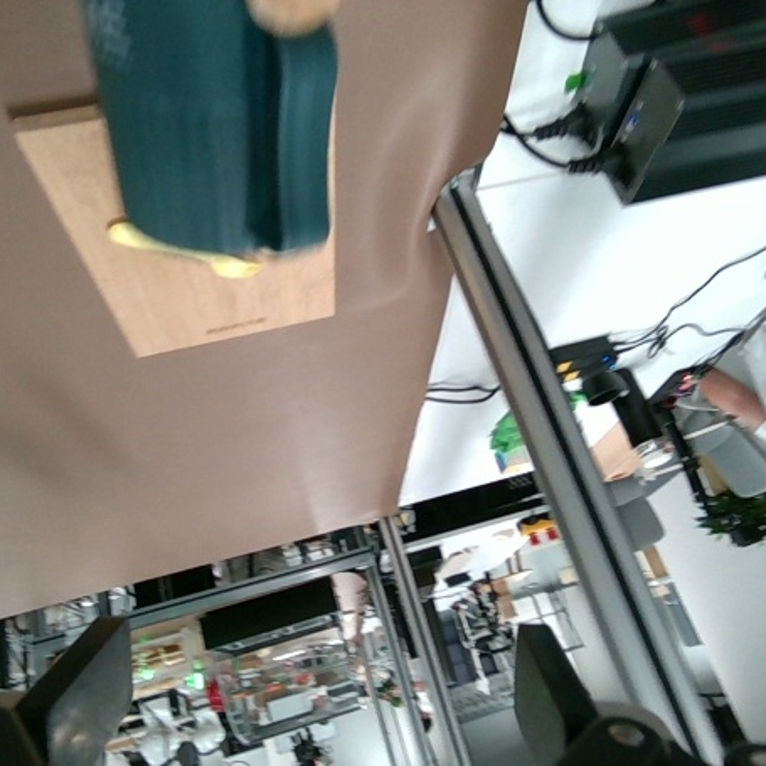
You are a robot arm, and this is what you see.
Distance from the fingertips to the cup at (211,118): 0.16 metres.
